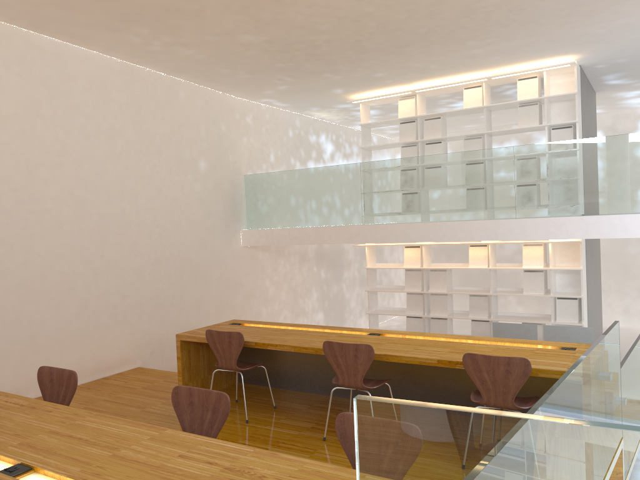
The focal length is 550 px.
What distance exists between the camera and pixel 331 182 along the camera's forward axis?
7.01 m

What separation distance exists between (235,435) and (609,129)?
9024 millimetres

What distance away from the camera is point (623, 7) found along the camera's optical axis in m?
4.96

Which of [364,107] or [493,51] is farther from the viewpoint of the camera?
[364,107]

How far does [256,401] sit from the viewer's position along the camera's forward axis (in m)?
4.73

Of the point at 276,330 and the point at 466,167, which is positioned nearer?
the point at 276,330

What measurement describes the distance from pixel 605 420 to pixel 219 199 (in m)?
5.33

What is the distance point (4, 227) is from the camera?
492cm

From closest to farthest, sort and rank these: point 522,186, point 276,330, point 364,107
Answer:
point 276,330
point 522,186
point 364,107

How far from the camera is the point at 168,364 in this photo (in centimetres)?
651

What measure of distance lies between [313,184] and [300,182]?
0.68 ft

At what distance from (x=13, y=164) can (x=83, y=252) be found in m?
1.06

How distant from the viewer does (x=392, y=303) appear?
11908 mm

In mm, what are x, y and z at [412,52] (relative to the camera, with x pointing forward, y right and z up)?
(6023, 1002, 2041)

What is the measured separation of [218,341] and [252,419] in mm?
657

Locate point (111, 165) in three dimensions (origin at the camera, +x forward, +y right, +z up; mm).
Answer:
(5896, -2217, 788)

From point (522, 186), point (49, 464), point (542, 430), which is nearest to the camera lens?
point (542, 430)

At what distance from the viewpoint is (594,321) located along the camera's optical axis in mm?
7450

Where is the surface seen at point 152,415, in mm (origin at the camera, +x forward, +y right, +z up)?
(4494, -1361, -1421)

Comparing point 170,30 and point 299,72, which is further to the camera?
point 299,72

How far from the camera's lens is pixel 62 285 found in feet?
17.6

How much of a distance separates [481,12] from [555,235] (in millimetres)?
2280

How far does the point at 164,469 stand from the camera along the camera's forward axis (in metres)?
2.06
